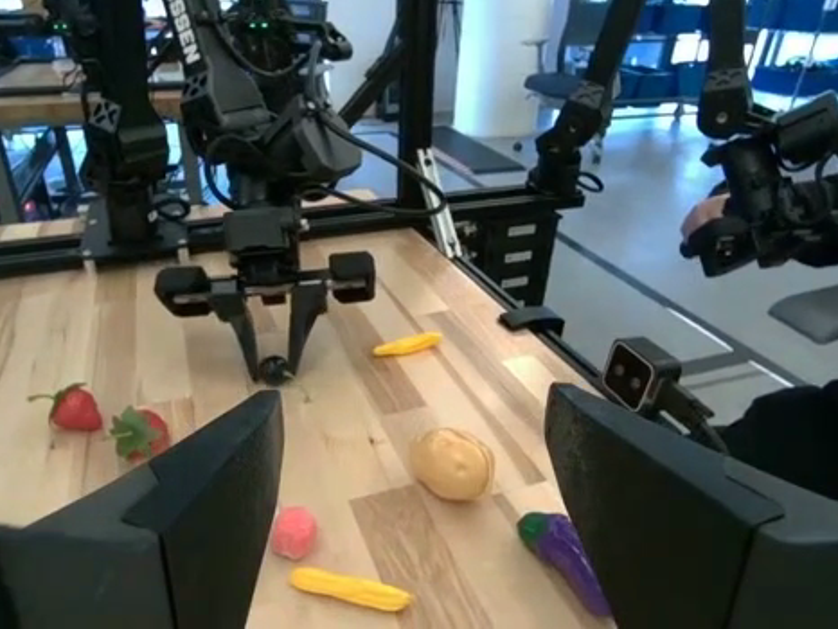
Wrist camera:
from the fingertips, is the pink ball at <294, 527> under 39 cm away
Yes

